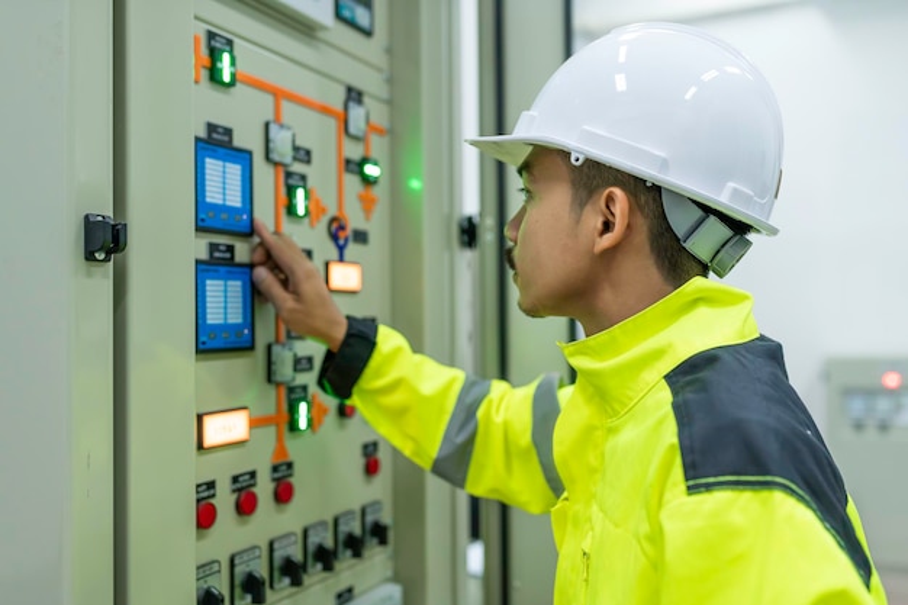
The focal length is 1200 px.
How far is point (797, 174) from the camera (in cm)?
190.1
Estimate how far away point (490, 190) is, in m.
1.981
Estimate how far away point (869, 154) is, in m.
1.838
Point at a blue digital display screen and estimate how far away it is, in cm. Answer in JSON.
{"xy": [224, 189], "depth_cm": 146.9}
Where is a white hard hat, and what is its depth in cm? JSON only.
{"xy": [663, 119], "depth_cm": 128.2}
